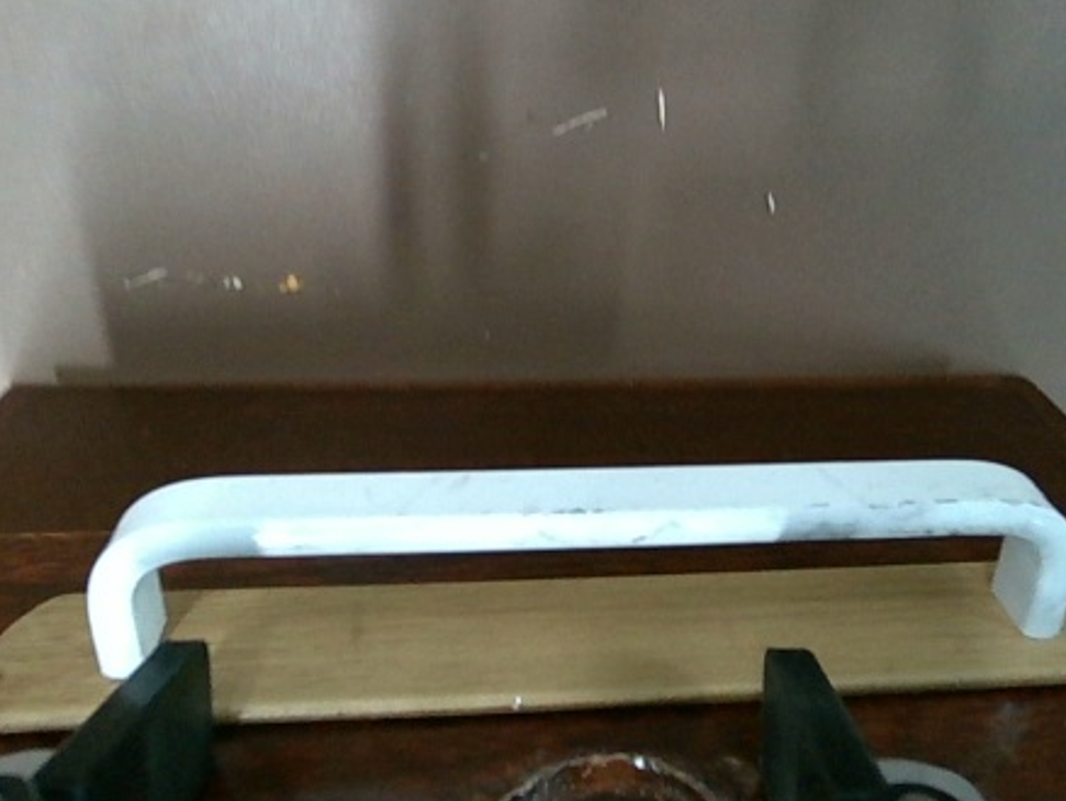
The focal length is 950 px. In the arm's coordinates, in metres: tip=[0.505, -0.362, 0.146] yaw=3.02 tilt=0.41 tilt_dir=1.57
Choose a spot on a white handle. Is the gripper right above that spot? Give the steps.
White handle: pixel (232, 517)
Spot straight below the gripper: (486, 671)
Error right in the image ≈ -0.038 m
Error up in the image ≈ 0.035 m
Image right, in the arm's axes = (cos(yaw), sin(yaw)) = (cos(3.02), sin(3.02)) = (-0.993, 0.121)
Image up, in the arm's axes = (-sin(yaw), cos(yaw)) = (-0.121, -0.993)
Move = error right · image right + error up · image up = -0.038 · (-0.993, 0.121) + 0.035 · (-0.121, -0.993) = (0.033, -0.039) m
Target = tip + move = (0.505, -0.362) + (0.033, -0.039) = (0.538, -0.401) m
Length of the move = √(0.033² + (-0.039)²) = 0.051 m
Lined up (within 0.02 m)? 0.051 ≥ 0.02, so no
